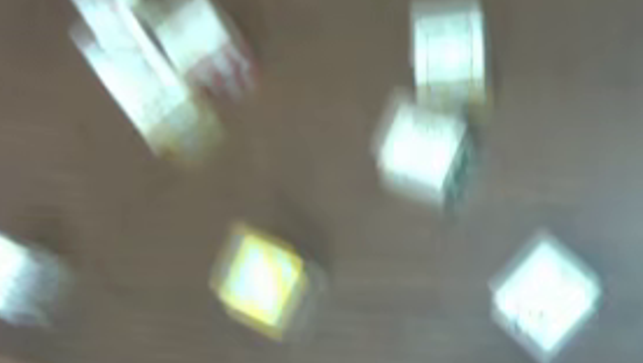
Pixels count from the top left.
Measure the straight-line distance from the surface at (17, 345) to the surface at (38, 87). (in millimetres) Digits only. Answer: 137
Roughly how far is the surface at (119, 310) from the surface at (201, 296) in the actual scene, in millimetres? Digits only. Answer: 43
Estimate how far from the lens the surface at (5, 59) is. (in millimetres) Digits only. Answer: 442
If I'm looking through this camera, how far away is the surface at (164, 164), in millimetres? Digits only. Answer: 386
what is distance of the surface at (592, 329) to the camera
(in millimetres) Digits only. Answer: 289
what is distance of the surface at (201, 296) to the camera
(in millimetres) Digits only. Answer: 358
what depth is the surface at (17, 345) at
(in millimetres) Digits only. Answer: 388
